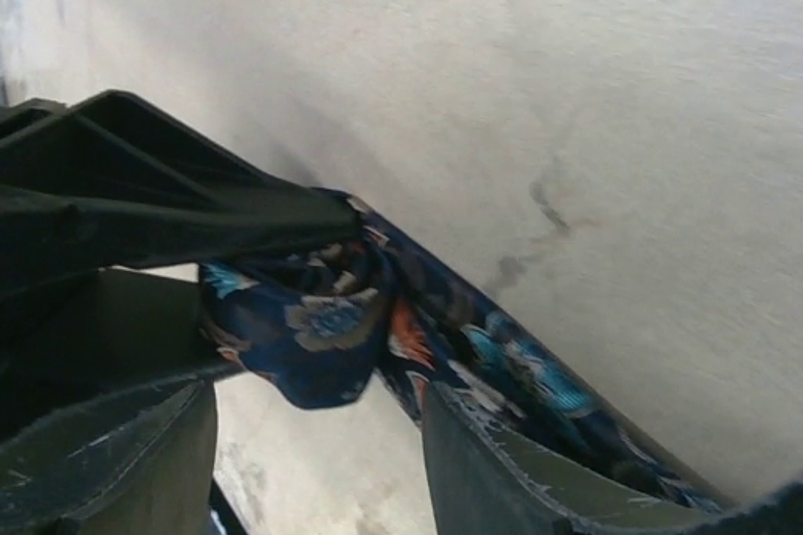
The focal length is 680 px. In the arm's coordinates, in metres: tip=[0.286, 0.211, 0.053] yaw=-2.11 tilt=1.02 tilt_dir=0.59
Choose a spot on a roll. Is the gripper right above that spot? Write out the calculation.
Roll: pixel (322, 330)
Where the gripper would land: (454, 336)
Error right in the picture ≈ -0.019 m
Error up in the picture ≈ 0.001 m
Picture right, in the arm's axes = (cos(yaw), sin(yaw)) = (cos(-2.11), sin(-2.11)) = (-0.513, -0.858)
Picture up, in the arm's axes = (-sin(yaw), cos(yaw)) = (0.858, -0.513)
Move = error right · picture right + error up · picture up = -0.019 · (-0.513, -0.858) + 0.001 · (0.858, -0.513) = (0.011, 0.016) m
Goal = tip + move = (0.286, 0.211) + (0.011, 0.016) = (0.297, 0.227) m
Length of the move = √(0.011² + 0.016²) = 0.019 m
Lined up (within 0.02 m)? 0.019 < 0.02, so yes
